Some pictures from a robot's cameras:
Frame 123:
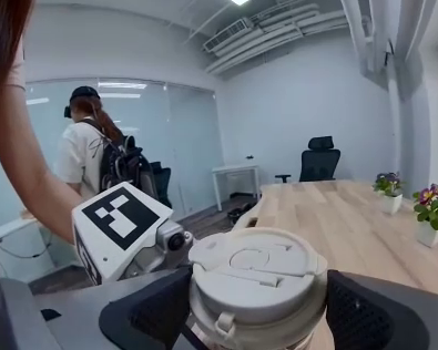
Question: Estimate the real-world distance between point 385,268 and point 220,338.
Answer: 0.37 metres

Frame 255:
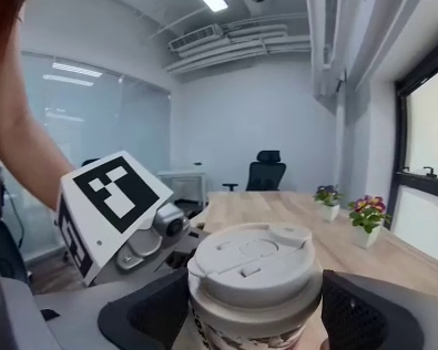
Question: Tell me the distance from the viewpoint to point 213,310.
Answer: 0.07 metres

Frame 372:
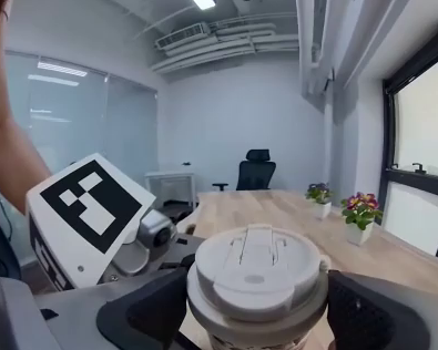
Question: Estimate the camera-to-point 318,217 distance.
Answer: 0.59 metres

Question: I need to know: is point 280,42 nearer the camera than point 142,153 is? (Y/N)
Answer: Y

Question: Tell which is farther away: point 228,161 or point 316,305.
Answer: Point 228,161

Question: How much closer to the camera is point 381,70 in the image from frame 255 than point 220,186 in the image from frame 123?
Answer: 2.72 metres

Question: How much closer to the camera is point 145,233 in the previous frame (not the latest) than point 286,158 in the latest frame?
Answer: 2.38 metres

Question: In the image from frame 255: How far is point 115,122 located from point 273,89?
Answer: 2.63 metres

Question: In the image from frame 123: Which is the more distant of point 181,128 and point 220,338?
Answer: Point 181,128

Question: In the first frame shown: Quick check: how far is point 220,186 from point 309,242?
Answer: 3.20 metres

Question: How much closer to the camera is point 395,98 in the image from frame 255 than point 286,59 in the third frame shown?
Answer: 1.45 metres

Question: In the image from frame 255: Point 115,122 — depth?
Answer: 2.57 metres

